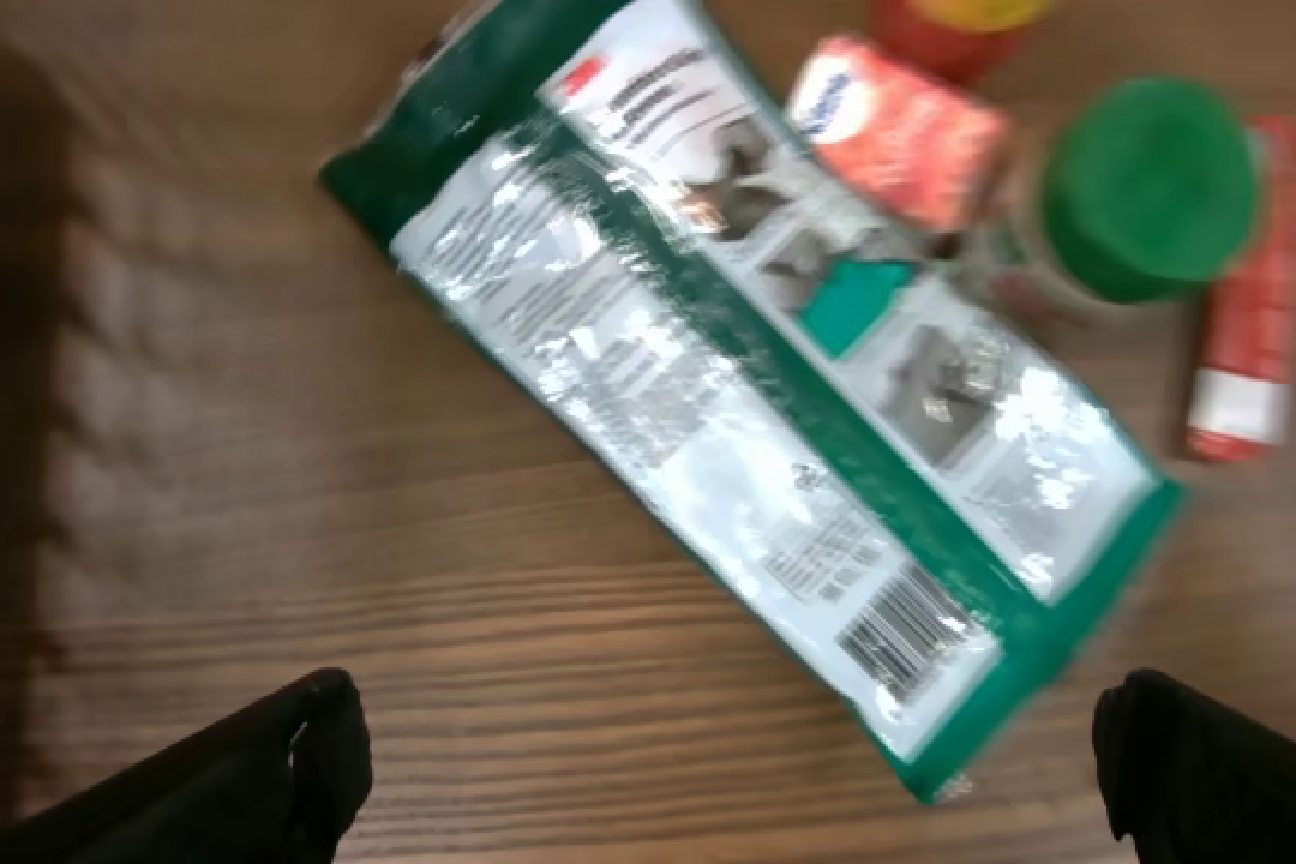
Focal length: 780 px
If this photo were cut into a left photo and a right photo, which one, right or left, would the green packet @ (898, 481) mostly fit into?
right

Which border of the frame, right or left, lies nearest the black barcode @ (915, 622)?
right

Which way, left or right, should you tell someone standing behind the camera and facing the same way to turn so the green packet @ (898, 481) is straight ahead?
right

